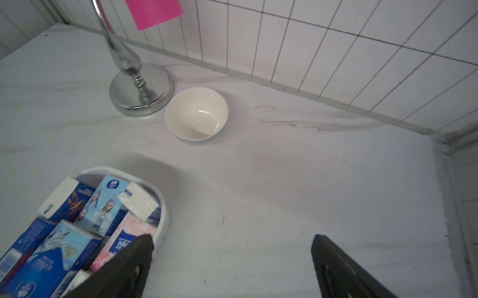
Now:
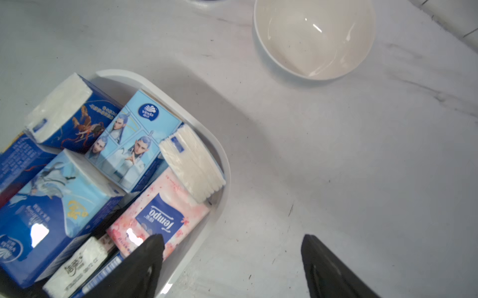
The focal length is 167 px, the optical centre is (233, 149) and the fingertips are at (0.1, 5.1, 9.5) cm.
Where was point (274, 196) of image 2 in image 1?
[210, 214]
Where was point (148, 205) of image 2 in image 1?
[117, 239]
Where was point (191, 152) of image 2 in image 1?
[136, 195]
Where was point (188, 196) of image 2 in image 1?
[142, 223]
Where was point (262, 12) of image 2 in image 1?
[171, 114]
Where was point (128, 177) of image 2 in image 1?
[103, 226]
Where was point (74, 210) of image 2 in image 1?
[69, 251]
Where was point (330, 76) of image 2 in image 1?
[216, 132]
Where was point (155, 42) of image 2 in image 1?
[116, 146]
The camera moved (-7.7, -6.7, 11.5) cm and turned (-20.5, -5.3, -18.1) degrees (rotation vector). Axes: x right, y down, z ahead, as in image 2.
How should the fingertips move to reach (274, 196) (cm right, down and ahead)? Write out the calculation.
Same point in image 1: (210, 214)
Lens distortion: small
With the camera's turn undone = (210, 214) rotated by (20.5, 5.3, 18.1) degrees = (218, 145)
Shift in x = 218 - 274 = -56 px
Pixels from centre = 218 - 233 = -15 px
Depth = (focal length * move right - pixels from centre * move ahead) / shift = (167 * (-7.7) - (-15) * 11.5) / (-56) = (-1285.9 - (-172.5)) / (-56) = -1113.4 / (-56) = 19.9 cm
Right of the camera ~ 5.0 cm
Down from the camera ~ 5.3 cm
From the fingertips = (right, down, depth) - fingertips = (5.0, 5.3, 19.9) - (0.1, 5.1, 9.5) = (4.9, 0.2, 10.4) cm
Is that point where the fingertips would close? no
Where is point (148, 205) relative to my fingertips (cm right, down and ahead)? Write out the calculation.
Same point in image 1: (117, 239)
Lens distortion: small
With the camera's turn undone = (117, 239) rotated by (20.5, 5.3, 18.1) degrees = (136, 138)
Shift in y = 138 - 205 = -67 px
Pixels from centre = 138 - 149 = -11 px
Depth = (focal length * move down - pixels from centre * move ahead) / shift = (167 * (-6.7) - (-11) * 11.5) / (-67) = (-1118.9 - (-126.5)) / (-67) = -992.4 / (-67) = 14.8 cm
Right of the camera ~ -7.5 cm
Down from the camera ~ 4.7 cm
From the fingertips = (right, down, depth) - fingertips = (-7.5, 4.7, 14.8) - (0.1, 5.1, 9.5) = (-7.6, -0.4, 5.3) cm
Is that point where the fingertips would close? no
